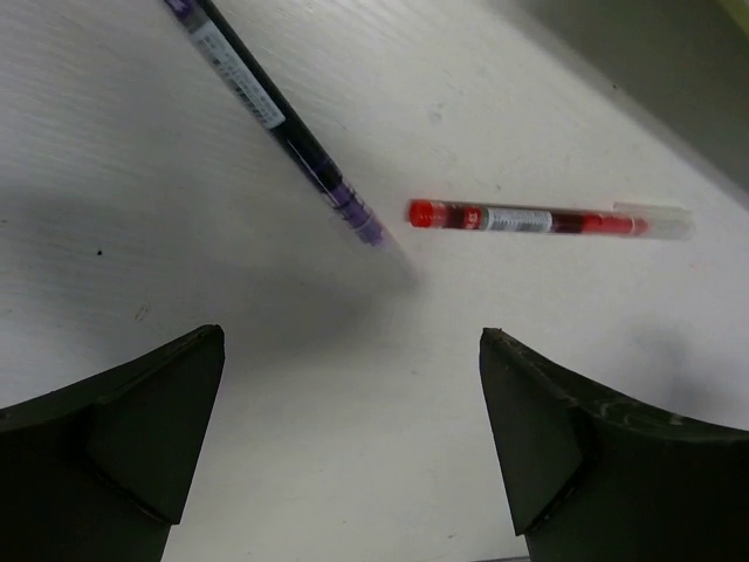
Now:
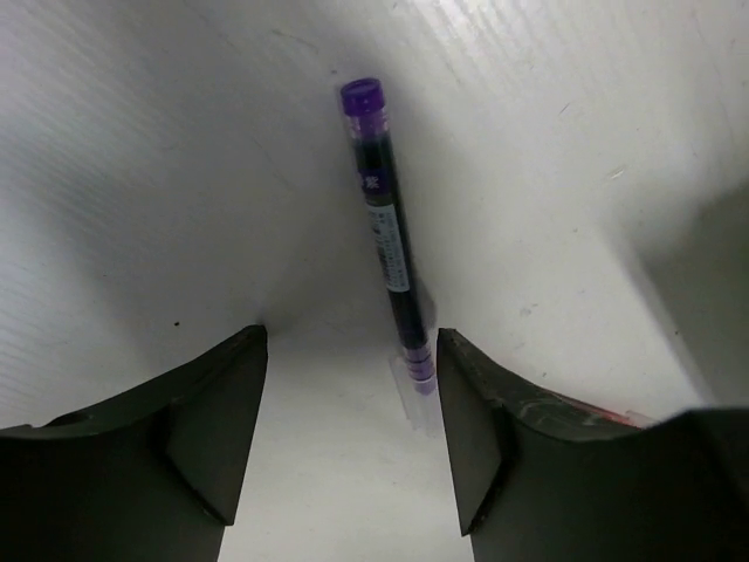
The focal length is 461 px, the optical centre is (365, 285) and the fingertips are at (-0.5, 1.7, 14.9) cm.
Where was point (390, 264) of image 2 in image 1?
[249, 94]
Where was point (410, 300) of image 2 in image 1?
[293, 130]
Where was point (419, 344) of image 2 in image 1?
[335, 182]
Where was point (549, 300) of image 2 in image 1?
[453, 94]
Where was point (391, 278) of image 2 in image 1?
[260, 112]
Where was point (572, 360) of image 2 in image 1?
[519, 160]
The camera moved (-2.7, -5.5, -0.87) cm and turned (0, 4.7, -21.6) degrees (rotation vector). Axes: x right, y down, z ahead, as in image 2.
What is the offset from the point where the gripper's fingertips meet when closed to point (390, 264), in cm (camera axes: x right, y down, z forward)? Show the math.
In image 1: (249, 94)
Lens distortion: small
Corrected for the turn = (249, 94) rotated by (0, -4.7, 21.6) degrees = (290, 54)
Shift in y = 54 - 264 = -210 px
Pixels from centre = 54 - 285 = -231 px
Depth = (focal length * move down - pixels from centre * move ahead) / shift = (461 * (-5.5) - (-231) * (-0.87)) / (-210) = (-2535.5 - 200.97) / (-210) = -2736.47 / (-210) = 13.0 cm
Right of the camera = (x - centre x) * depth / focal length = (390 - 365) * 13.0 / 461 = 0.7 cm
Down from the camera = (y - centre y) * depth / focal length = (264 - 285) * 13.0 / 461 = -0.6 cm
Offset = (right, down, depth) - fingertips = (0.7, -0.6, 13.0) - (-0.5, 1.7, 14.9) = (1.2, -2.3, -1.9) cm
Between the fingers? no
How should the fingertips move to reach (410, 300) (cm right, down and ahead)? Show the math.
In image 1: (293, 130)
Lens distortion: small
Corrected for the turn = (293, 130) rotated by (0, -4.7, 21.6) degrees = (318, 105)
Shift in y = 105 - 300 = -195 px
Pixels from centre = 105 - 285 = -180 px
Depth = (focal length * move down - pixels from centre * move ahead) / shift = (461 * (-5.5) - (-180) * (-0.87)) / (-195) = (-2535.5 - 156.6) / (-195) = -2692.1 / (-195) = 13.8 cm
Right of the camera = (x - centre x) * depth / focal length = (410 - 365) * 13.8 / 461 = 1.3 cm
Down from the camera = (y - centre y) * depth / focal length = (300 - 285) * 13.8 / 461 = 0.4 cm
Offset = (right, down, depth) - fingertips = (1.3, 0.4, 13.8) - (-0.5, 1.7, 14.9) = (1.8, -1.3, -1.1) cm
Between the fingers? maybe
